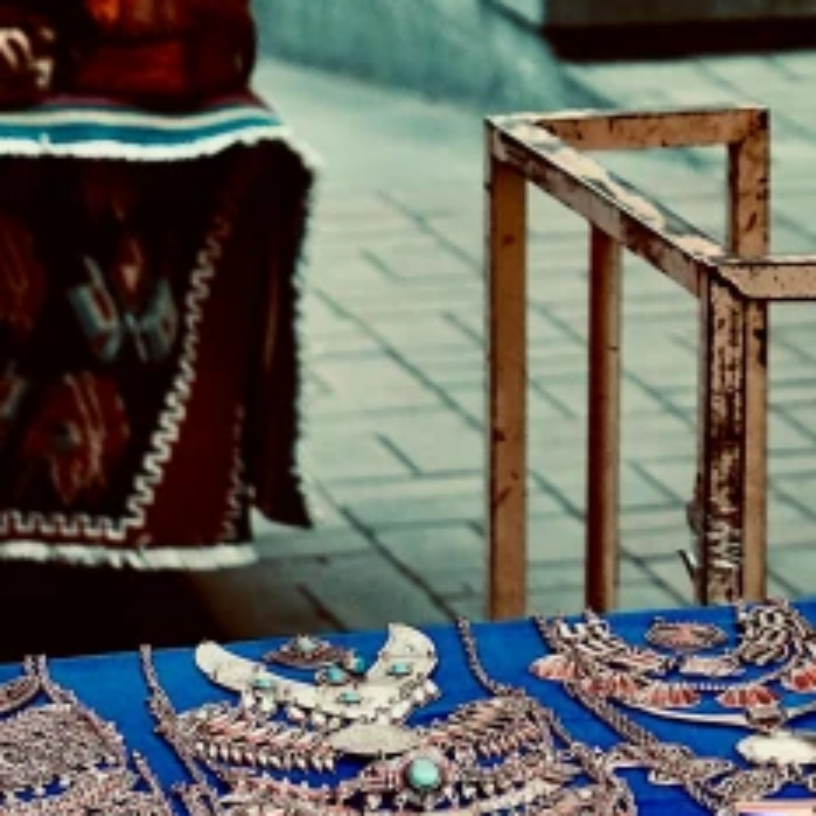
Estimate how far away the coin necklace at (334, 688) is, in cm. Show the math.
Edge pixels: (199, 673), (436, 649)
Physical size: about 20.7 cm
Size in the image = sqrt((436 - 199)^2 + (673 - 649)^2) = 238 px
Focal length: about 4440 px
Distance = focal length * physical size / size in the image = 4440 * 20.7 / 238 = 386.2 cm
